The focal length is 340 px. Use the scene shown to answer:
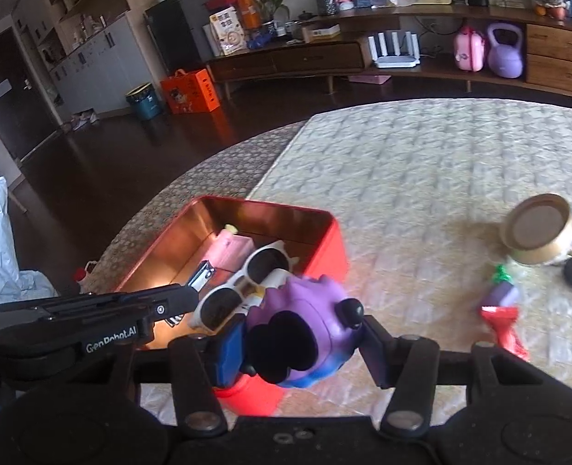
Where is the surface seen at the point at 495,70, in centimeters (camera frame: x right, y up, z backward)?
(95.2, 76.0, -123.8)

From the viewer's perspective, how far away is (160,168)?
1866 mm

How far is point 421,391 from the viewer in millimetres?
63

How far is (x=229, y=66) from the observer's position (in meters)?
2.083

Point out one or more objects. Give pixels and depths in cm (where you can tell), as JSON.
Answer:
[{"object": "round tape roll", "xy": [538, 232], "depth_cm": 24.2}, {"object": "clipper", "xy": [202, 276]}, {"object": "red wrapper", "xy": [504, 328], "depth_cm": 21.0}, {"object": "little purple-and-green toy", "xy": [504, 291], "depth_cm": 23.7}]

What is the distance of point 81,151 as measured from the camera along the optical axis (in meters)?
2.883

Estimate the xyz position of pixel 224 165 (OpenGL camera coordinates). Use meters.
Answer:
(-0.104, 0.114, -0.571)

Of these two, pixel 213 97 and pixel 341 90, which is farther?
pixel 213 97

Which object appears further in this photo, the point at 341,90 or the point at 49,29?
the point at 49,29

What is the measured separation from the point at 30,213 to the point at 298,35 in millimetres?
2471

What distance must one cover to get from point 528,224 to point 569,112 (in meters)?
0.365

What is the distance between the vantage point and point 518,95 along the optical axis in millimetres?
1258

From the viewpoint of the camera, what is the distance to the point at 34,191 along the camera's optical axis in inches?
104.49

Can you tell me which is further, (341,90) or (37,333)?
(341,90)

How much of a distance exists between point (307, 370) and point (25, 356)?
4.44 inches

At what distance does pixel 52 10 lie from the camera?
8.654 ft

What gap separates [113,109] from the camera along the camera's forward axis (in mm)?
3266

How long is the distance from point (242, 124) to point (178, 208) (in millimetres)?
1534
